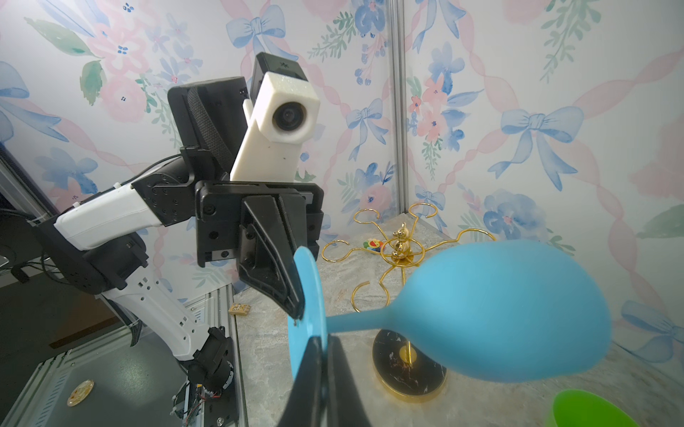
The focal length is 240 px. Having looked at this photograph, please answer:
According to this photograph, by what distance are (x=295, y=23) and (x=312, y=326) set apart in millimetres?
708

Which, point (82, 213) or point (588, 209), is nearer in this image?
point (82, 213)

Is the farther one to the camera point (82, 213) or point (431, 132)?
point (431, 132)

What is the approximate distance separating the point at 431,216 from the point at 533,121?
1.394 ft

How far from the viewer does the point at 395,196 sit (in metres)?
0.989

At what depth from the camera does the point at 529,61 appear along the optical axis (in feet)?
1.541

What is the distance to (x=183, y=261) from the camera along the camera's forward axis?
29.27 inches

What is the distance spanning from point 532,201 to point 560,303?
0.569 metres

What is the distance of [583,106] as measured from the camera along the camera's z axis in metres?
0.423

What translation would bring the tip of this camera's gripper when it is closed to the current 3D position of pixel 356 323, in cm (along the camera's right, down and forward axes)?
(1.8, 0.3, 3.0)

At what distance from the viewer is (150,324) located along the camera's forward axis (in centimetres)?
43.7

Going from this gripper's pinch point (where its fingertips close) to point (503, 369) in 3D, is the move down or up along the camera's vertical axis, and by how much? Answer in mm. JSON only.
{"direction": "down", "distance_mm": 19}

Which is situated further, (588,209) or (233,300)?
(233,300)

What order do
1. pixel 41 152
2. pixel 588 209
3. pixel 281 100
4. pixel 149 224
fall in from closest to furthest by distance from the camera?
1. pixel 281 100
2. pixel 149 224
3. pixel 588 209
4. pixel 41 152

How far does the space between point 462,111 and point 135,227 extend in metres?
0.741

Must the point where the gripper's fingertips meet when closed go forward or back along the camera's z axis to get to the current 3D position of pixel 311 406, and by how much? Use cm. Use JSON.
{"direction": "back", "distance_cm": 3.2}

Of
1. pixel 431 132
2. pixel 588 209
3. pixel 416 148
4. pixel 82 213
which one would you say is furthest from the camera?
pixel 416 148

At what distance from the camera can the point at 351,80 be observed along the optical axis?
0.727 meters

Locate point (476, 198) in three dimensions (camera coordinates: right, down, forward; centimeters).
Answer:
(43.8, -4.0, 68.2)

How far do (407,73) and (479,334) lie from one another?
817mm

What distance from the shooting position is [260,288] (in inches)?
6.25

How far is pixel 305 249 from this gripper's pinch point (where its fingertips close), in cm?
4.4

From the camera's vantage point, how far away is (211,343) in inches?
20.15

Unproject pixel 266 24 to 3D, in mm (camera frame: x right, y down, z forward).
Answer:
(-137, -430, 577)

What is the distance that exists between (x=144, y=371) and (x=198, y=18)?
0.824 m

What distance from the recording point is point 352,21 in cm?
66.6

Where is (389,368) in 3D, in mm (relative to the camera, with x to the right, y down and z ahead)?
(139, 305, 500)
